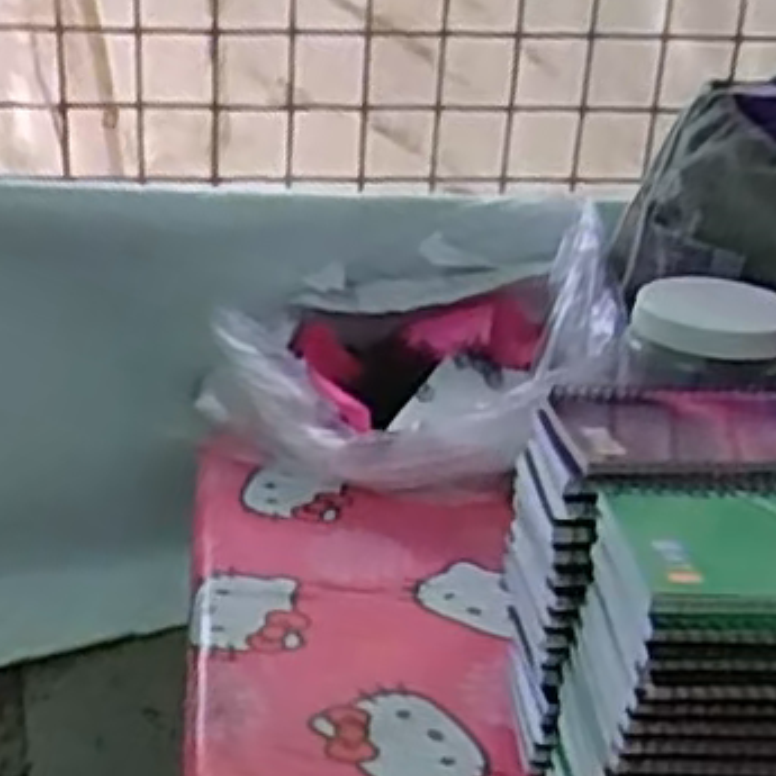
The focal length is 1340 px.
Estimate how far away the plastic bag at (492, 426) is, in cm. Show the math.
Opposite edges: (211, 421), (615, 301)
True size ≈ 29.2 cm
Size in pixels = √((615 - 211)² + (421 - 301)²) = 421 px
Distance = focal length · true size / size in pixels = 1340 · 29.2 / 421 = 92.9 cm
